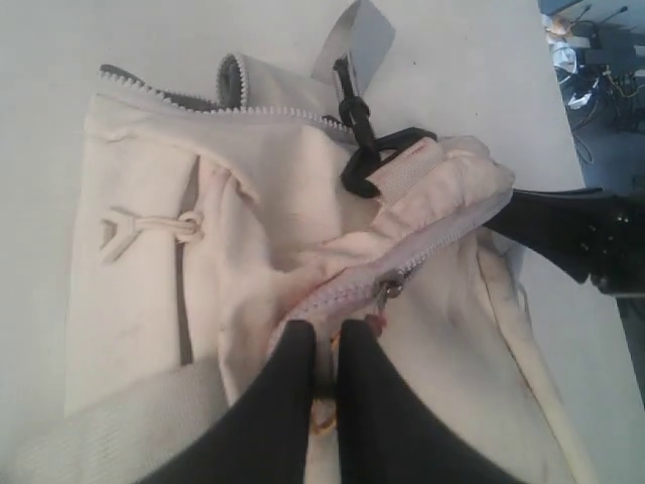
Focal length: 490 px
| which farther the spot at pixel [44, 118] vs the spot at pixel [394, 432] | The spot at pixel [44, 118]. |
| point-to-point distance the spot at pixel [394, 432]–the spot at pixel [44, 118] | 27.0 cm. |
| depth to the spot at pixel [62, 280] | 25.4 cm. |
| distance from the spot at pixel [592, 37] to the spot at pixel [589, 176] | 68.6 cm. |
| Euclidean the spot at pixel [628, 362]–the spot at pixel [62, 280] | 63.2 cm. |
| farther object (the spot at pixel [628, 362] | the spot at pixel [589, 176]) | The spot at pixel [589, 176]. |
